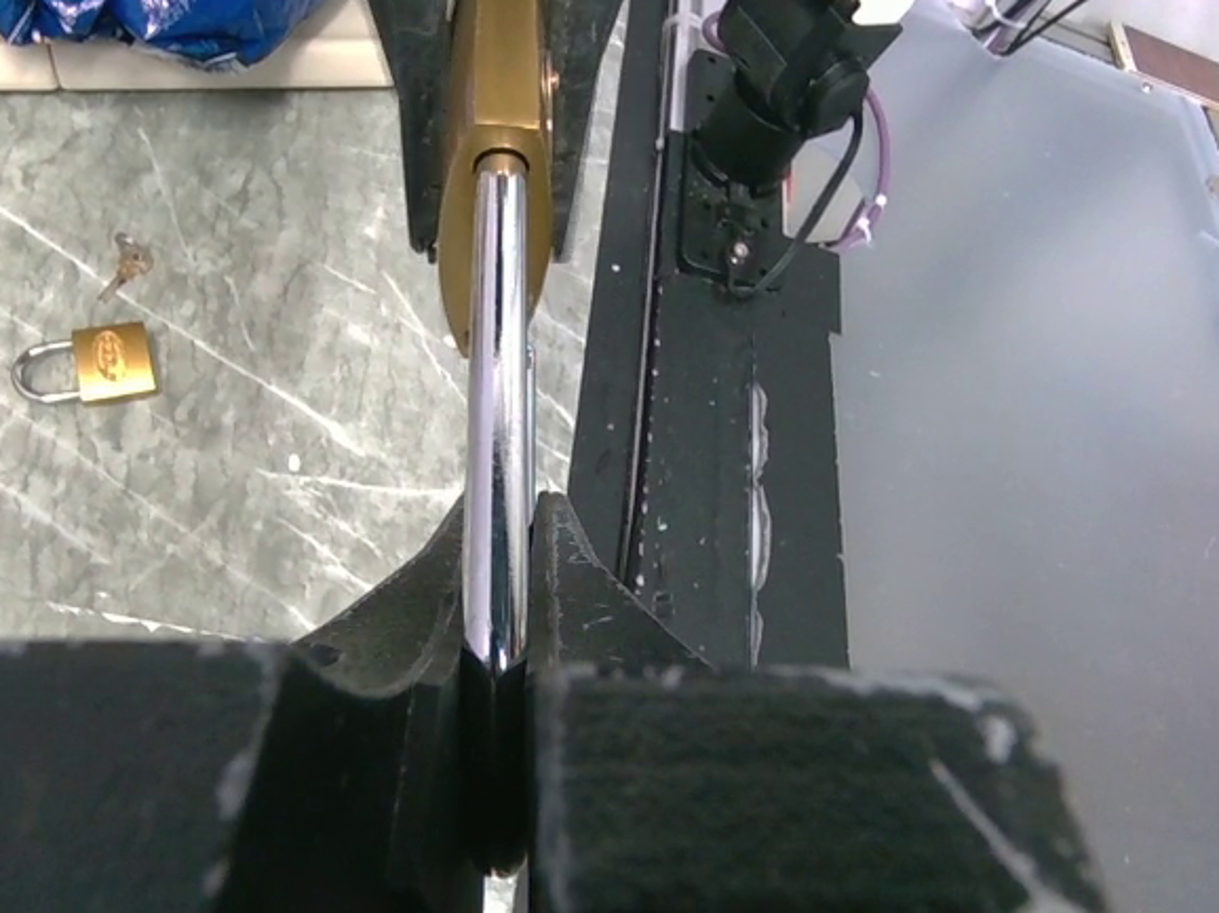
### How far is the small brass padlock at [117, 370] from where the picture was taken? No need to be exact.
It's about 38 centimeters away.

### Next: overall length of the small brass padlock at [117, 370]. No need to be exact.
Around 6 centimeters, longest side.

